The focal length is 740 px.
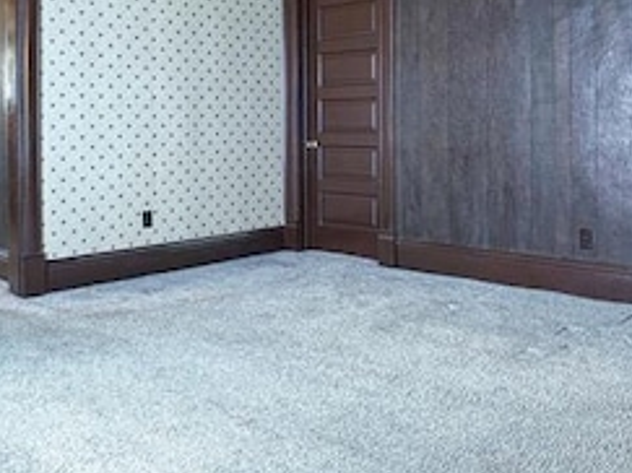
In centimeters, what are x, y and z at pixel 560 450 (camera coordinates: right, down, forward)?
(80, 67, 247)

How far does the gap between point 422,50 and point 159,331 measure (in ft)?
9.02

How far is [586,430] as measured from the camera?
263cm

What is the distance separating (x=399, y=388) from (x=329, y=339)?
777 millimetres

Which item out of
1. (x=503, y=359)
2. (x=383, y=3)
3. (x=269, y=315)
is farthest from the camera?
(x=383, y=3)

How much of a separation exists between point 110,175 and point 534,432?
3.56 metres

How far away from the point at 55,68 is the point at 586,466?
3.97 m

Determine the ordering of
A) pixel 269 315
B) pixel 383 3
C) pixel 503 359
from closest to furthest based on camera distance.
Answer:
1. pixel 503 359
2. pixel 269 315
3. pixel 383 3

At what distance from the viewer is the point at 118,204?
5.26 meters

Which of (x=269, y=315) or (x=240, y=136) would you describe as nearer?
(x=269, y=315)

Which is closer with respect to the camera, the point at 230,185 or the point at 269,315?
the point at 269,315

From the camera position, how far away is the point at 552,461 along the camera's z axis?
2396 mm

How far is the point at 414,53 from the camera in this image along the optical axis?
5.31 m

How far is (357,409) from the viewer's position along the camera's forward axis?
2852mm

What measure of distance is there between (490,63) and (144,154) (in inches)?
100

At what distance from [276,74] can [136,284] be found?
7.22 ft

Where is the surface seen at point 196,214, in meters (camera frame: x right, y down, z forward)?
(-0.91, -0.20, 5.75)

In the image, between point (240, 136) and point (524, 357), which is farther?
point (240, 136)

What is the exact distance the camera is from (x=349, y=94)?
5921 mm

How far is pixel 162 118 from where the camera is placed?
17.9 ft

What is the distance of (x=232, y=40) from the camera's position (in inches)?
230

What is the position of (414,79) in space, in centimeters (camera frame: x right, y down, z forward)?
(74, -118, 534)

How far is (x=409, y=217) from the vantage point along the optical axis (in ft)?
18.1
